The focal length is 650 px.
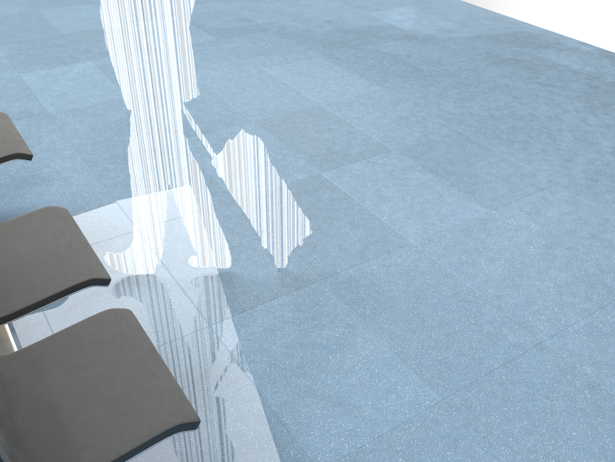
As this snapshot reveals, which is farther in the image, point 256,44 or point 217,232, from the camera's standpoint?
point 256,44

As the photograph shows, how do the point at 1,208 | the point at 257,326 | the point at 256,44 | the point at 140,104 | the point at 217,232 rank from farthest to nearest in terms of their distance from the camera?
the point at 256,44 → the point at 1,208 → the point at 217,232 → the point at 257,326 → the point at 140,104

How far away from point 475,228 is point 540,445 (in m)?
1.19

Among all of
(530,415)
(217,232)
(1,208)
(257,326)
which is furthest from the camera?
(1,208)

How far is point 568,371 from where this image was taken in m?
2.27

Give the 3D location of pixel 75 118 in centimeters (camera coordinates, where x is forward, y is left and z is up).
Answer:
(393, 138, 67)

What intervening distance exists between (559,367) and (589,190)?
1335mm

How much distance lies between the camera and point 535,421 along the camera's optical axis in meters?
2.09

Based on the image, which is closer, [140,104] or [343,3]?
[140,104]

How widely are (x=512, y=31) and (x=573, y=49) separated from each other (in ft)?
1.87

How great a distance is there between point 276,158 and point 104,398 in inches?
81.8

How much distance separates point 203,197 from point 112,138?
1438 millimetres

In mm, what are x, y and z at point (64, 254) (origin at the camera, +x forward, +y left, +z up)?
(2131, 779, -74)

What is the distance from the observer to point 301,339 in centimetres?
240

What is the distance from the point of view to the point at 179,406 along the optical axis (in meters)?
1.63

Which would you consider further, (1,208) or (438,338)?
(1,208)

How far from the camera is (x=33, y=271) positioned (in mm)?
2074

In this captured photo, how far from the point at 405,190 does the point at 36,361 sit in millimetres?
2006

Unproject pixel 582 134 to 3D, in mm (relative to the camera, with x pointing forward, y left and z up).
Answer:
(3820, -1637, 572)

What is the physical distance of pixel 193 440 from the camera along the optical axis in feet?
6.68

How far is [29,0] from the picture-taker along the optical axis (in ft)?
19.7

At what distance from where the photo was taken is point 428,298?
259 cm

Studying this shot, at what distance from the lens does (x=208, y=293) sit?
8.55 feet
